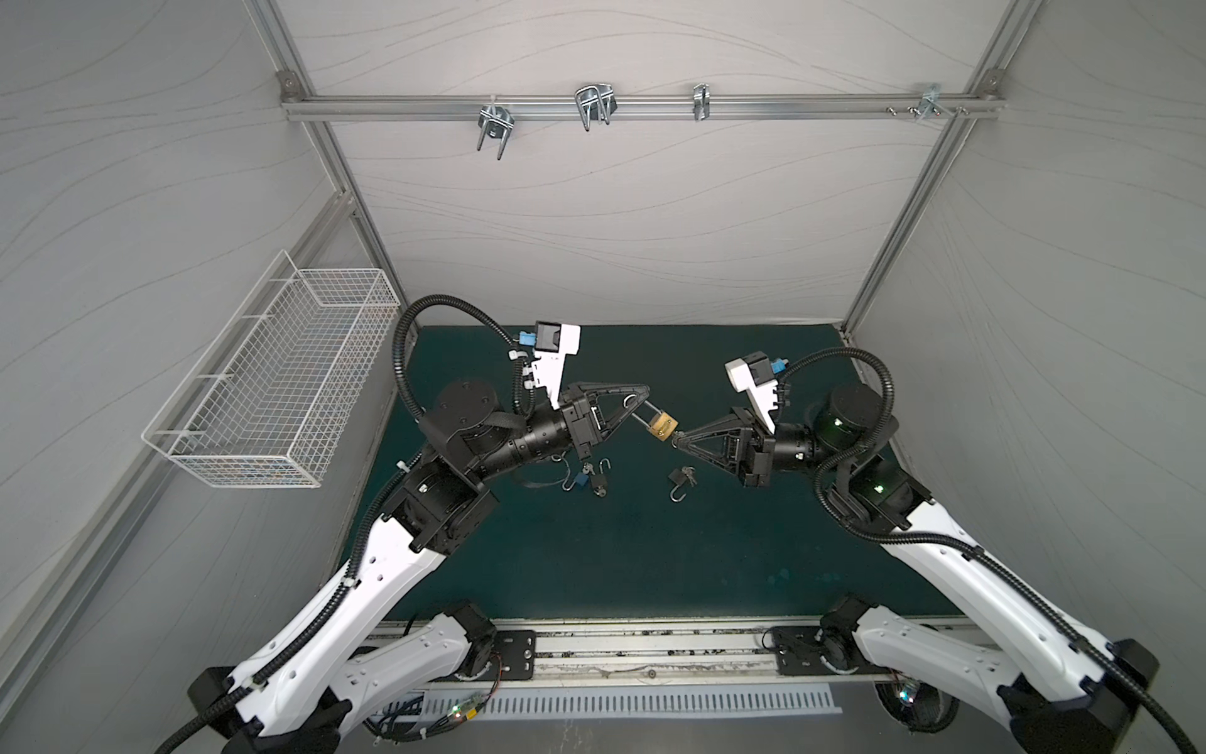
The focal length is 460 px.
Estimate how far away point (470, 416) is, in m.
0.412
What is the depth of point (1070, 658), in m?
0.400
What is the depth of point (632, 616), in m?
0.799
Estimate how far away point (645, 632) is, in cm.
78.1
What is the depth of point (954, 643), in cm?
54.9
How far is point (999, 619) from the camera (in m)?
0.435
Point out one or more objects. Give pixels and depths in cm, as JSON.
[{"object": "dark padlock", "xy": [600, 488], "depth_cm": 94.2}, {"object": "aluminium base rail", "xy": [690, 653], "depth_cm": 77.0}]
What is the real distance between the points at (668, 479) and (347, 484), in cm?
67.2
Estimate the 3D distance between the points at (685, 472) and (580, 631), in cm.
35.9
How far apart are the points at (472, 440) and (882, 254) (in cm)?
107.3
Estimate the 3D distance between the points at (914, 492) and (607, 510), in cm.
56.2
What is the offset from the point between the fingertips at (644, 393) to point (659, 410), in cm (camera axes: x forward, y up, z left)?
1.1, -2.1, -1.8
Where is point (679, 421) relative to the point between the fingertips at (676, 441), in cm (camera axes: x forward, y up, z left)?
-1.5, 2.6, -0.1
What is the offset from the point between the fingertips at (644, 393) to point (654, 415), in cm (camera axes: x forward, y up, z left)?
1.4, -2.6, -1.2
